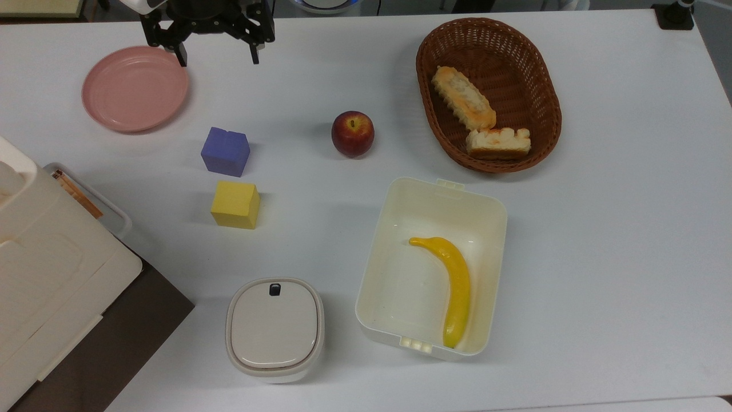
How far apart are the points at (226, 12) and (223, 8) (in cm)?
2.8
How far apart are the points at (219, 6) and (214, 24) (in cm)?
4.2
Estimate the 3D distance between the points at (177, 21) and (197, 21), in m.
0.025
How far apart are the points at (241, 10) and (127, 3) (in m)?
0.145
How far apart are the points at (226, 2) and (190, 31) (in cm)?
7.0
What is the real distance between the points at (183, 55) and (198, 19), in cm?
11.7
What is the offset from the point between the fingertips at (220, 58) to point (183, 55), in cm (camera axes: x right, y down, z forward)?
-4.2, 0.1, -1.9
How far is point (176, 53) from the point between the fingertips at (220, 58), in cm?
5.6
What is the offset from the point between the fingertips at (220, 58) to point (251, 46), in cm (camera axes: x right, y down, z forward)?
5.0, -0.5, -3.7
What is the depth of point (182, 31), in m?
0.599
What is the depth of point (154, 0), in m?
0.483
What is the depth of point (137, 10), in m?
0.476
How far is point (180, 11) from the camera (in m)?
0.546
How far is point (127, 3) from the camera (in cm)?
47.2
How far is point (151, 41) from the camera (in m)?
0.617
